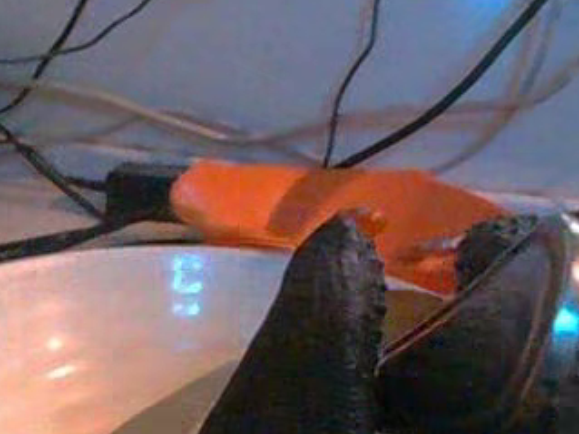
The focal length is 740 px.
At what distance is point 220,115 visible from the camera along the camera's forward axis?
570 mm

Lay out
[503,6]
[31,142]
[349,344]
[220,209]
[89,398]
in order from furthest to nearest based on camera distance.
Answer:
1. [31,142]
2. [503,6]
3. [220,209]
4. [89,398]
5. [349,344]

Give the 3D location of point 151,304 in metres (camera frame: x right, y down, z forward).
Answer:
(-0.042, 0.027, 0.233)

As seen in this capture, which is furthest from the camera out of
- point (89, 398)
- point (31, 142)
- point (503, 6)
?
point (31, 142)

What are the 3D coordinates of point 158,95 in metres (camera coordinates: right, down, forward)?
(-0.099, -0.093, 0.576)

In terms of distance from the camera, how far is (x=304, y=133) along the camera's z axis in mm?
559

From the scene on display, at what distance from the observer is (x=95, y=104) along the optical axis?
1.919ft

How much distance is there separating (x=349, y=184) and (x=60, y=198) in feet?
0.729

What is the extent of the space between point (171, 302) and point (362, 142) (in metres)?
0.342

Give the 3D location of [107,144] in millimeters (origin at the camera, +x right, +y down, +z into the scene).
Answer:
(-140, -57, 590)

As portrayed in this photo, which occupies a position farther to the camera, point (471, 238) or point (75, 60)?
point (75, 60)

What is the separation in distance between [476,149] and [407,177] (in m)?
0.109

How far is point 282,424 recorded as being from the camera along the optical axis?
0.062 m

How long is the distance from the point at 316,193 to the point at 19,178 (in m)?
0.251

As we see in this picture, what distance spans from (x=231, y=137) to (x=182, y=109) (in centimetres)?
4.4

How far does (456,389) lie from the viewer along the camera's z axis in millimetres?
67

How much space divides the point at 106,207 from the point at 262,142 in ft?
0.406

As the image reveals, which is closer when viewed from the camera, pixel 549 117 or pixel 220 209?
pixel 220 209

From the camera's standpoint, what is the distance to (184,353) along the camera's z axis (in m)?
0.229

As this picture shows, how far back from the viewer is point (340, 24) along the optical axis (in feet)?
1.763

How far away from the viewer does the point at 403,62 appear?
533 millimetres

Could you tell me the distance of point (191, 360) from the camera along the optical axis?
22.8 cm

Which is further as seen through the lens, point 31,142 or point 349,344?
point 31,142
